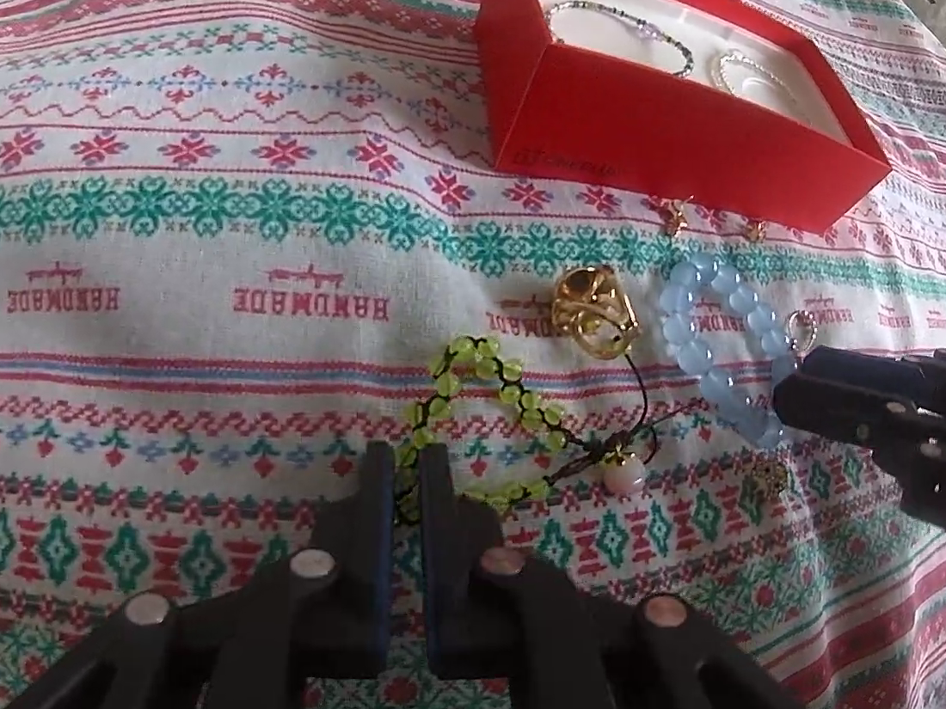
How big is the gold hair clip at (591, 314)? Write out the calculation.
Physical size ≈ 3.0 cm
Edges: (570, 271), (613, 359)
Apparent size = √((613 - 570)² + (359 - 271)²) = 98 px
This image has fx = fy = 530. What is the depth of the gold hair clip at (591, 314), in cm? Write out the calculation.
Depth = focal length · physical size / apparent size = 530 · 3.0 / 98 = 16.2 cm
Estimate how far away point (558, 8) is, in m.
0.166
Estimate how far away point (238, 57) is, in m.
0.159
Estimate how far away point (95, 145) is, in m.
0.132
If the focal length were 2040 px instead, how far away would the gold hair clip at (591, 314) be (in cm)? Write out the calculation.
Depth = focal length · physical size / apparent size = 2040 · 3.0 / 98 = 62.4 cm
